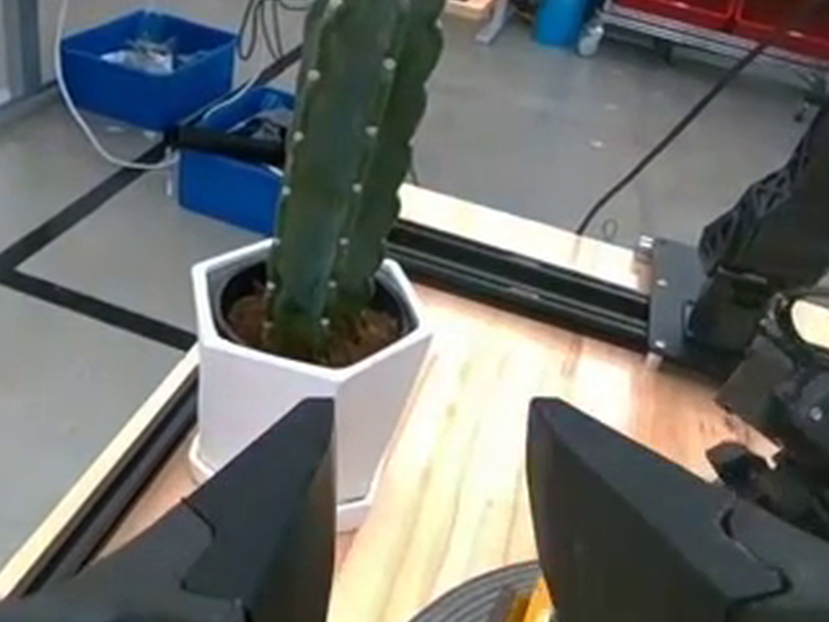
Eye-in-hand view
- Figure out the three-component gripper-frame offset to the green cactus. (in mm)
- 6 millimetres to the left; 30 millimetres up; 287 millimetres forward
